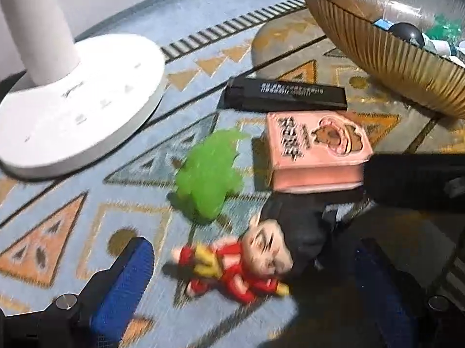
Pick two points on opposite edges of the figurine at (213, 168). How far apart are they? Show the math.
Actual size ≈ 3.2 cm
Edge pixels: (190, 150), (240, 190)
Apparent size = sqrt((240 - 190)^2 + (190 - 150)^2) = 64 px
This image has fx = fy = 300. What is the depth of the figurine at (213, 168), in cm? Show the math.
Depth = focal length * actual size / apparent size = 300 * 3.2 / 64 = 15.0 cm
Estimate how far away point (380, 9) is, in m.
0.290
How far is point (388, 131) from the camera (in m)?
0.187
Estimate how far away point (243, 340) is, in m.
0.112
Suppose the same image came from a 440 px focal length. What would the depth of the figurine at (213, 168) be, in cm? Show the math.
Depth = focal length * actual size / apparent size = 440 * 3.2 / 64 = 22.0 cm
